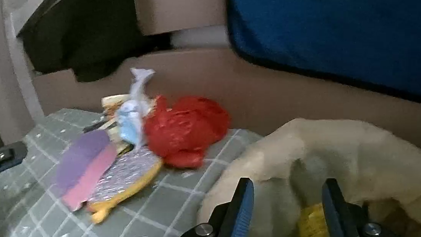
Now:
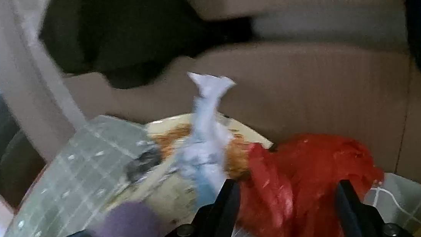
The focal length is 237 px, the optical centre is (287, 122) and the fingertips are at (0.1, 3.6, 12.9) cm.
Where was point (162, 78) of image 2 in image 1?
[115, 72]
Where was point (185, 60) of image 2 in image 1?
[130, 60]
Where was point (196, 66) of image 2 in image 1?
[135, 64]
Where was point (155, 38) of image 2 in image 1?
[115, 43]
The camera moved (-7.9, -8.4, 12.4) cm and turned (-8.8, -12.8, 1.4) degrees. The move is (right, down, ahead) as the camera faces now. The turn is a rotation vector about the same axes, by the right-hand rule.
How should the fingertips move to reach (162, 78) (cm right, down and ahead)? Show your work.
Match in image 1: (115, 72)
Lens distortion: too large to triangulate
Estimated depth ≈ 24.9 cm
Right of the camera ≈ -14.9 cm
Down from the camera ≈ -5.3 cm
From the fingertips = (right, down, depth) - fingertips = (-14.9, -5.3, 24.9) - (0.1, 3.6, 12.9) = (-15.0, -8.9, 12.0) cm
If I closed now, would that point be between the fingertips? no
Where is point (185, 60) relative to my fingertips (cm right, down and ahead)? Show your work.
Match in image 1: (130, 60)
Lens distortion: too large to triangulate
Estimated depth ≈ 21.2 cm
Right of the camera ≈ -10.1 cm
Down from the camera ≈ -6.1 cm
From the fingertips = (right, down, depth) - fingertips = (-10.1, -6.1, 21.2) - (0.1, 3.6, 12.9) = (-10.2, -9.7, 8.3) cm
If I closed now, would that point be between the fingertips? no
